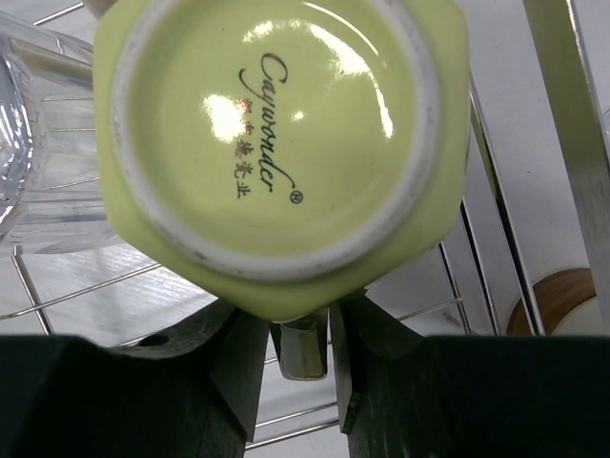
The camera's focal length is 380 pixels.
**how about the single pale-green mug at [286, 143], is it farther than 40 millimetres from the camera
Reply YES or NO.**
YES

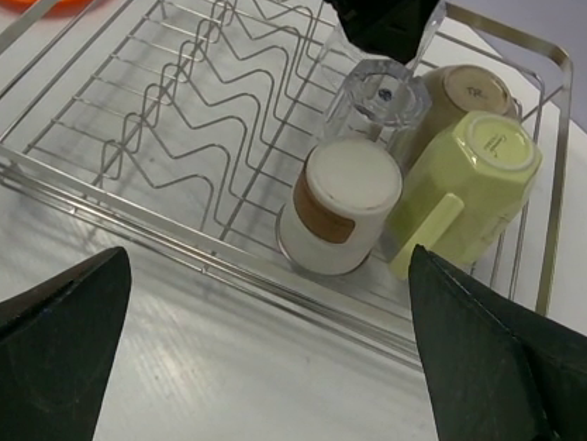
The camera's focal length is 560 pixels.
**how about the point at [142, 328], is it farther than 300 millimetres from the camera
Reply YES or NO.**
YES

